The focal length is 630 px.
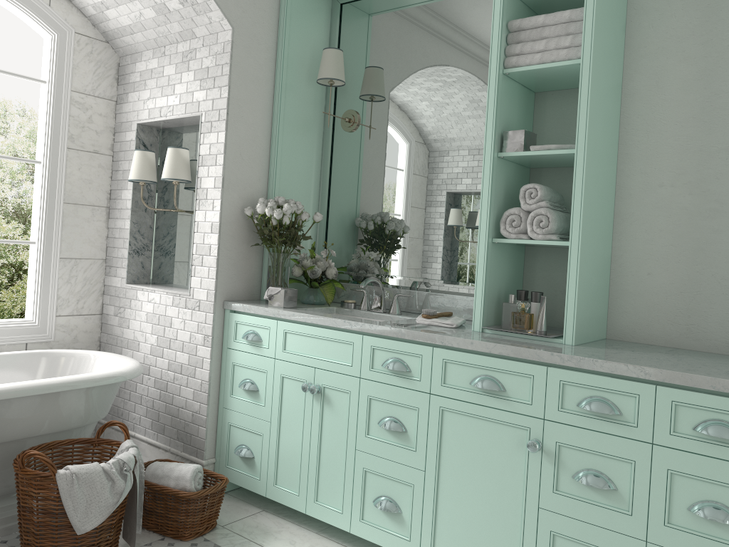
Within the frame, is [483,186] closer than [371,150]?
Yes

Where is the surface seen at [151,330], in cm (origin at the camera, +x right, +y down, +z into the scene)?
(-137, 54, 406)

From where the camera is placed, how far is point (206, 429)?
12.1 ft

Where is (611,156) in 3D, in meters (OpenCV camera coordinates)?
(1.18, -0.43, 3.01)

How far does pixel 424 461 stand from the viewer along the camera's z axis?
9.35 feet

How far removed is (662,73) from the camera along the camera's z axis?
2979 millimetres

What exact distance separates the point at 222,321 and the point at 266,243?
1.78 ft

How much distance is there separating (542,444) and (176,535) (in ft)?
6.12

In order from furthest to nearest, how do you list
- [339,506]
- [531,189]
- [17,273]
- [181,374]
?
[17,273] → [181,374] → [339,506] → [531,189]

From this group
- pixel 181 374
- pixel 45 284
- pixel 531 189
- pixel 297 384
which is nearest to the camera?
pixel 531 189

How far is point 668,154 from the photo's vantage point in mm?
2948

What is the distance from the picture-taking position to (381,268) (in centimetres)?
394

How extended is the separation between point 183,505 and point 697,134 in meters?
3.00

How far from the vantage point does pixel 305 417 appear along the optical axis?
10.8 feet

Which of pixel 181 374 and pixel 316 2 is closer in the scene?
pixel 181 374

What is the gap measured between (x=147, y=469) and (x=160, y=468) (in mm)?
80

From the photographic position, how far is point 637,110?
9.98 feet

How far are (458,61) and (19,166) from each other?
741 centimetres

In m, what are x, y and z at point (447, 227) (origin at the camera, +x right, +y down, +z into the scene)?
(0.48, -0.11, 3.66)

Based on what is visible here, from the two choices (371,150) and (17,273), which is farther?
(17,273)

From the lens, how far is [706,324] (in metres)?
2.82

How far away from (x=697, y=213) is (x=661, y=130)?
424mm

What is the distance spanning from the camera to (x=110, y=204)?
443 centimetres
